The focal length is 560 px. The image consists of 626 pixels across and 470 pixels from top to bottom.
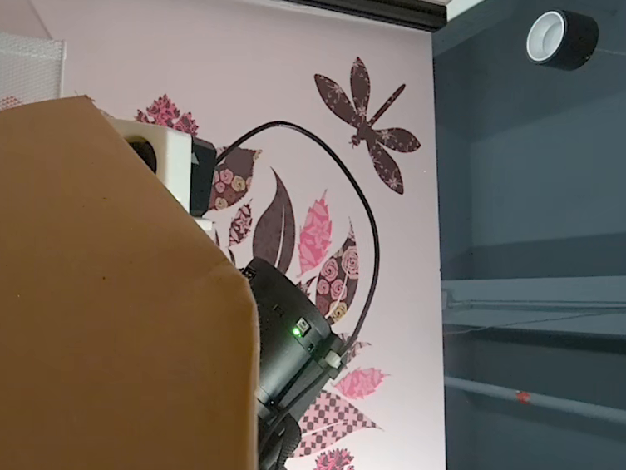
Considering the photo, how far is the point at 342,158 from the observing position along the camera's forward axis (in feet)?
2.765

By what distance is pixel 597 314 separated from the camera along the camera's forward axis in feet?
7.993

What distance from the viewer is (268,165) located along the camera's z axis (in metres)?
0.779

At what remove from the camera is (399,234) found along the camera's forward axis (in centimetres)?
87.8

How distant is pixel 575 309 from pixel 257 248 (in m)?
2.127

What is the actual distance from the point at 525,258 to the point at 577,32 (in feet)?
4.531

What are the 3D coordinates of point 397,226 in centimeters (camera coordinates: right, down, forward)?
(12.0, -1.0, 87.8)

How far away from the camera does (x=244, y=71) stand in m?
0.777

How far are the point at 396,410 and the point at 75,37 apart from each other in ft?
2.130

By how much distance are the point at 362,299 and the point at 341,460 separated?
217 millimetres

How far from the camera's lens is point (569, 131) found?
9.935 ft

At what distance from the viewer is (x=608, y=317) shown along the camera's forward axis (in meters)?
2.392

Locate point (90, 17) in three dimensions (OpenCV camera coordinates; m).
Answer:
(-0.278, -0.250, 0.672)

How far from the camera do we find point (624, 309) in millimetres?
2349

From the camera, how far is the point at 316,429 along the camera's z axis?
0.771 metres

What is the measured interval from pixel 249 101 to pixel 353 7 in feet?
0.699

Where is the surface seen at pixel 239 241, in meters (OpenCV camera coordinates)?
(-0.102, 0.009, 0.743)
